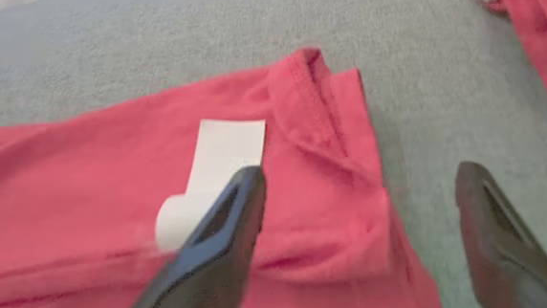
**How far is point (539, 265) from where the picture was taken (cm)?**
7.0

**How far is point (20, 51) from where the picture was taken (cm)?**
31.6

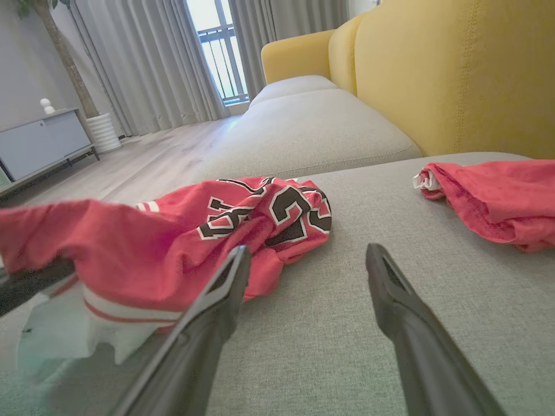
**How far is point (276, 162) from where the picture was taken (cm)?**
63.8

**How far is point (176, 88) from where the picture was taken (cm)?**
368.1

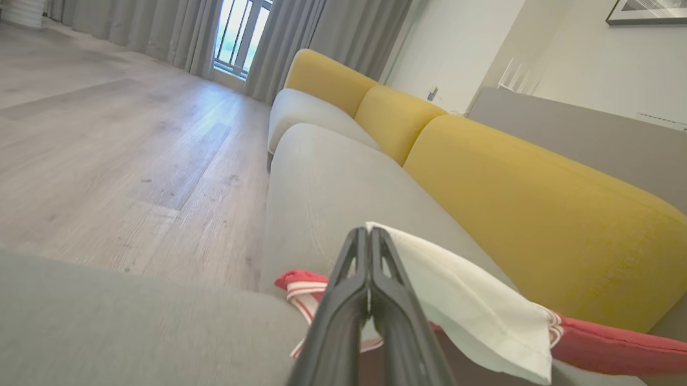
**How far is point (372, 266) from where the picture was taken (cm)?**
8.5

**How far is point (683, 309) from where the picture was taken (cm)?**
65.5

